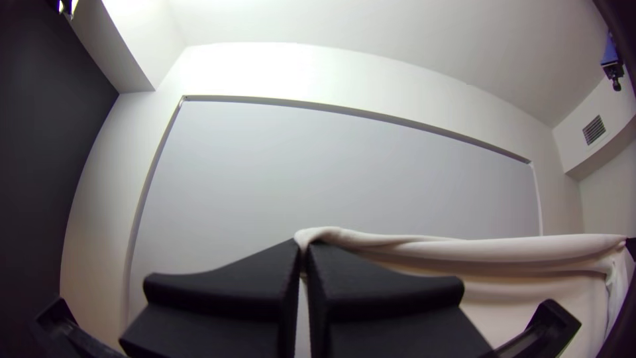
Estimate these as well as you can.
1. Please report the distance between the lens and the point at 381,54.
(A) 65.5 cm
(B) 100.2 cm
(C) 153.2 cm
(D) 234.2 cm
(B)
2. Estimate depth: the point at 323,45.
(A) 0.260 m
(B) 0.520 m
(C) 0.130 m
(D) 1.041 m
(D)
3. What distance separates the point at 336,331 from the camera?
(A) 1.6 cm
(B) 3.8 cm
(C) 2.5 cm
(B)
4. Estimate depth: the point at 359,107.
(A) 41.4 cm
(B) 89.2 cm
(B)
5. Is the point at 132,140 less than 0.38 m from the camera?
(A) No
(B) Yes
(A)
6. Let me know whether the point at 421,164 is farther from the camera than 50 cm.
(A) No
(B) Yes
(B)
